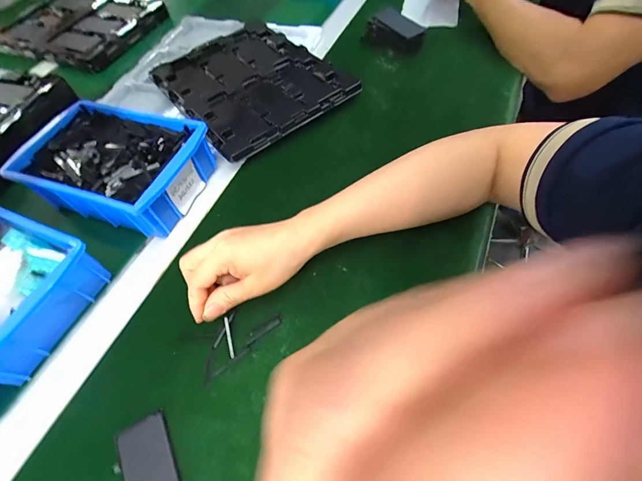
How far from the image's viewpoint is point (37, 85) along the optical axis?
0.510 meters

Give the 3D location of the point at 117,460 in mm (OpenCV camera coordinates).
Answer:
(-163, 176, 264)

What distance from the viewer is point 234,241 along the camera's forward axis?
28.9 cm

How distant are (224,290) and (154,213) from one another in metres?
0.122

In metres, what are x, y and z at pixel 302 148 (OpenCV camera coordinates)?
(-0.033, -0.162, 0.582)

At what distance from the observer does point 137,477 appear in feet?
0.841

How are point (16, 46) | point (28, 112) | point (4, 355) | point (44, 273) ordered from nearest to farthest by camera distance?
point (4, 355)
point (44, 273)
point (28, 112)
point (16, 46)

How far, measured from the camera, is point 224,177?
41.7 centimetres

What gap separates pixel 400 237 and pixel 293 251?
0.117m

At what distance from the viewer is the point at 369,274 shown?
33.7 centimetres

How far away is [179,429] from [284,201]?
17.53 inches

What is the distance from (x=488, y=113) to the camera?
0.493m

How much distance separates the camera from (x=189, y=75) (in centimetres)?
55.4

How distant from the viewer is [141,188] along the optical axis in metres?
0.344

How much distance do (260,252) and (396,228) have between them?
0.142 meters

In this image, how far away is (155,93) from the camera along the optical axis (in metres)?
0.536

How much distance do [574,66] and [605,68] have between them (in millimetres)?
40

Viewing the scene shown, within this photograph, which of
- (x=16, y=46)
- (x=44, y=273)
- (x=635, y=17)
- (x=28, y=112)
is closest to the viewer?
(x=44, y=273)

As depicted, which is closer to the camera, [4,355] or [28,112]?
[4,355]

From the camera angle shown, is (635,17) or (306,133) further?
(306,133)

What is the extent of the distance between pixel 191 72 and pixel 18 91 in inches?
10.08

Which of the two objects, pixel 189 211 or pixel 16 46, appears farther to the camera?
pixel 16 46

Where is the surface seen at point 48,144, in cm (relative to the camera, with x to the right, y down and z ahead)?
(-32.6, -11.5, 39.5)
